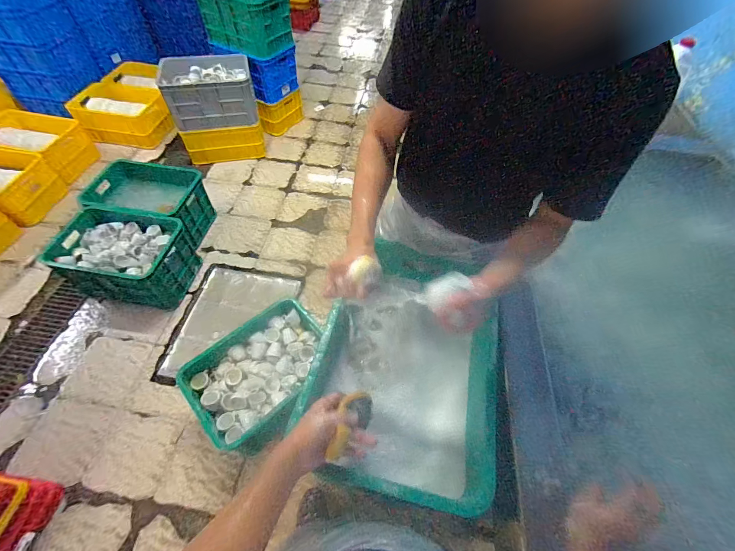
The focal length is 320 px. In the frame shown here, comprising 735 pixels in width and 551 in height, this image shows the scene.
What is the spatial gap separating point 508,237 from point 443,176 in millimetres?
202

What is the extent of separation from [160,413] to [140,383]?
0.605ft

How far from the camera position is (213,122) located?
232.0 cm

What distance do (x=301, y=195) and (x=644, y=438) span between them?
6.953 feet

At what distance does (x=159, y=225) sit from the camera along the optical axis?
1.72 meters

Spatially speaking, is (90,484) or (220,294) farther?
(220,294)

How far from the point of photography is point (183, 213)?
1.77m

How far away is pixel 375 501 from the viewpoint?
1.723 ft

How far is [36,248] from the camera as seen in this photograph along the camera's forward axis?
2040mm

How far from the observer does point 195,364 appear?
50.60 inches

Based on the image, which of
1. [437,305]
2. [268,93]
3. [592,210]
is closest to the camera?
[437,305]

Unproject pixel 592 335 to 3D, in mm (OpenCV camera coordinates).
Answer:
(610, 164, 876)

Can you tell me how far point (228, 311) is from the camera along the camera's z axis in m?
1.75

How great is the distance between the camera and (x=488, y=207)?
732mm

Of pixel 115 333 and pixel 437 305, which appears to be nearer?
pixel 437 305

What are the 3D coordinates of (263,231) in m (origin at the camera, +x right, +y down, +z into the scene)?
(-0.669, -0.286, 2.081)

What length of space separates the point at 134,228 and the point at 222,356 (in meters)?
0.94

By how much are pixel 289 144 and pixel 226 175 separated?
1.974 ft

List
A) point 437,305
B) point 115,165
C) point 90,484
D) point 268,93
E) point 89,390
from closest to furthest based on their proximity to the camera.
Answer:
point 437,305 → point 90,484 → point 89,390 → point 115,165 → point 268,93

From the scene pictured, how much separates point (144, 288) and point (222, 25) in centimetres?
182.8

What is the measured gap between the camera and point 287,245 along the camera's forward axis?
6.530ft

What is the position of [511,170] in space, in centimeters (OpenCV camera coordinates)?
(30.8, -22.5, 69.1)

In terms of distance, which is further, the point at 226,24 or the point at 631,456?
the point at 226,24
